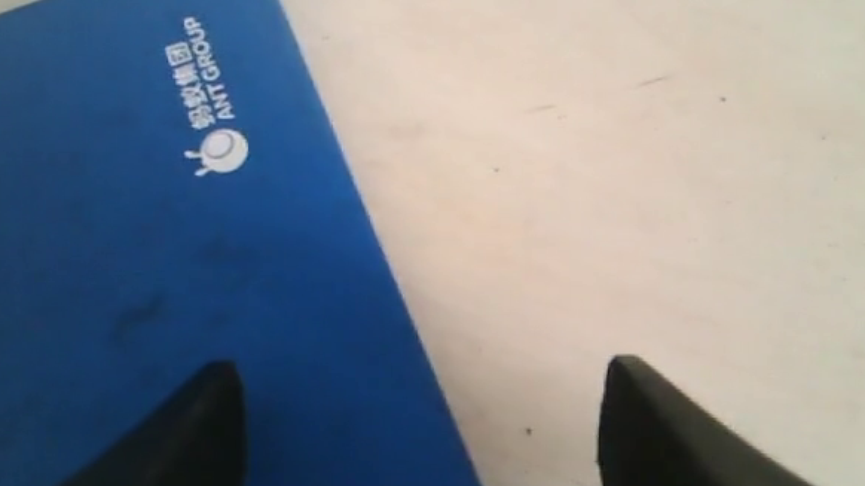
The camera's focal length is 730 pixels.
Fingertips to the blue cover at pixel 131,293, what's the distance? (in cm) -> 5.6
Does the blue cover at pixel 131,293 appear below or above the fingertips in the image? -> above
